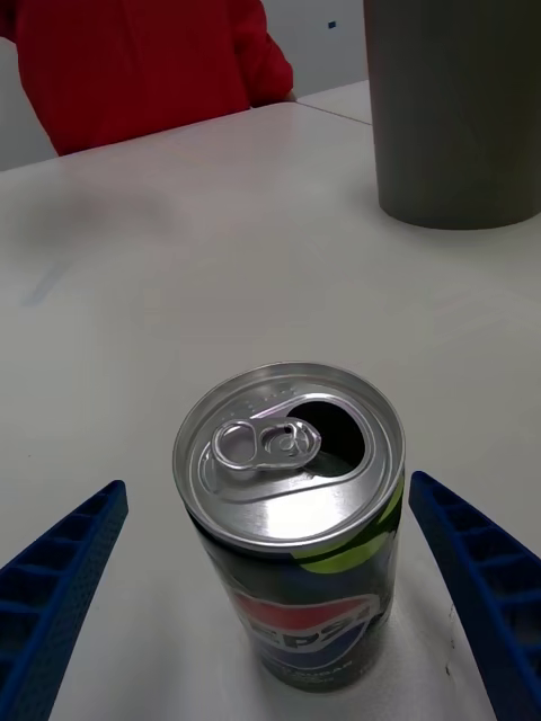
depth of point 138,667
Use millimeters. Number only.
158
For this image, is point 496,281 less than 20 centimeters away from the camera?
nope
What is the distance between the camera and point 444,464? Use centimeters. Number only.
21
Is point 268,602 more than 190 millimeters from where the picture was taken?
nope
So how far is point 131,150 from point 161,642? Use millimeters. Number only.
793
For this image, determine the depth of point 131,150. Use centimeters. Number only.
77
